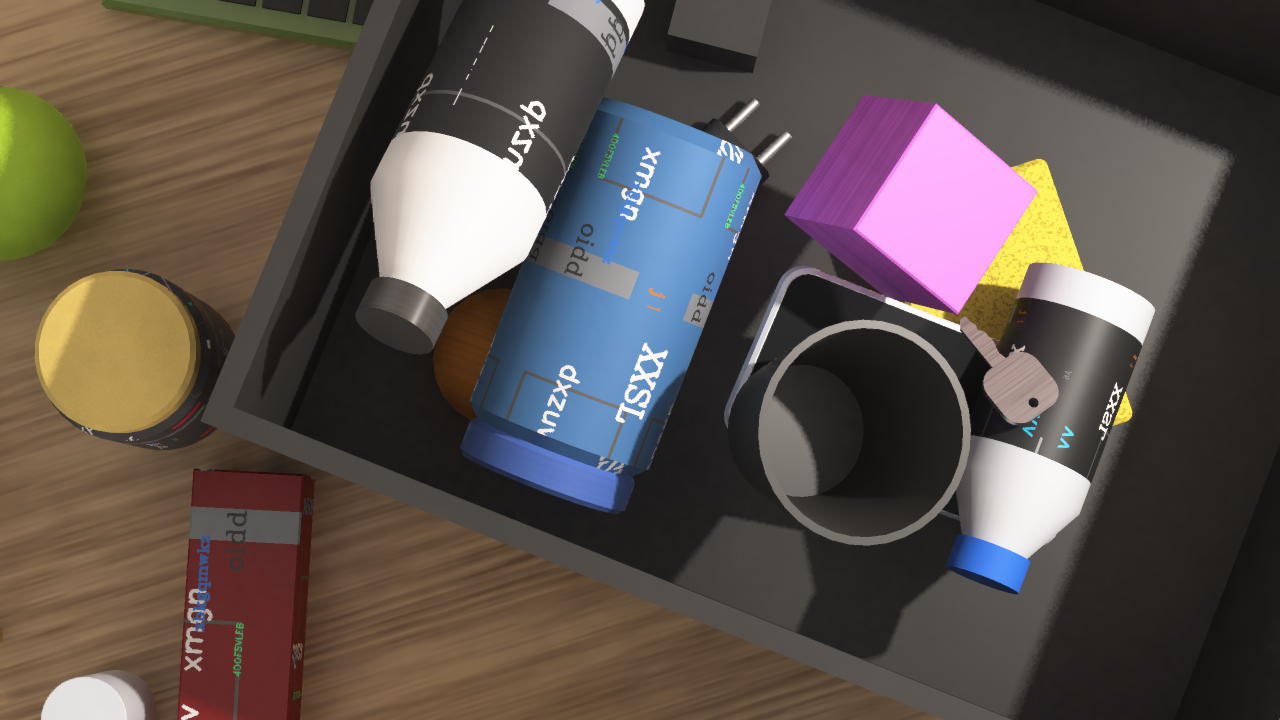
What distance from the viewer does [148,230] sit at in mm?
1146

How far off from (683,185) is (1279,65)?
0.26 meters

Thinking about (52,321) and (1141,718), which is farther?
(1141,718)

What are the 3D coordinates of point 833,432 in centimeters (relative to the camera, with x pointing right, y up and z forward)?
(7.5, -2.8, 106.3)

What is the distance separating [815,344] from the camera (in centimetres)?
100.7

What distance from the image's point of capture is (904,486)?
102.5 centimetres

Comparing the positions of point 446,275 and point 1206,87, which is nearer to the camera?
point 446,275

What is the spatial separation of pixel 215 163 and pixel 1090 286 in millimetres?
367

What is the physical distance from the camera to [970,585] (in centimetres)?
113.4

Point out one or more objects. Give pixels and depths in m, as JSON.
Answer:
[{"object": "bottle", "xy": [484, 153], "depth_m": 0.967}, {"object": "block", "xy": [911, 202], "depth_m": 1.005}]

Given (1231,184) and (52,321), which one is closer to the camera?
(52,321)

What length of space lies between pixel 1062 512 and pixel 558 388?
0.20 m

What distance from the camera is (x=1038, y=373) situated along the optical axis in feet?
3.43

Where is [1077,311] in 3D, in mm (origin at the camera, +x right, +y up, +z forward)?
(167, 19, 1051)

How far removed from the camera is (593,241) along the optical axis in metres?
1.01

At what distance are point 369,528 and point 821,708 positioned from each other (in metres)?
0.20

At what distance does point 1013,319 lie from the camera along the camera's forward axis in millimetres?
1068

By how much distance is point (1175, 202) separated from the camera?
114.5 cm
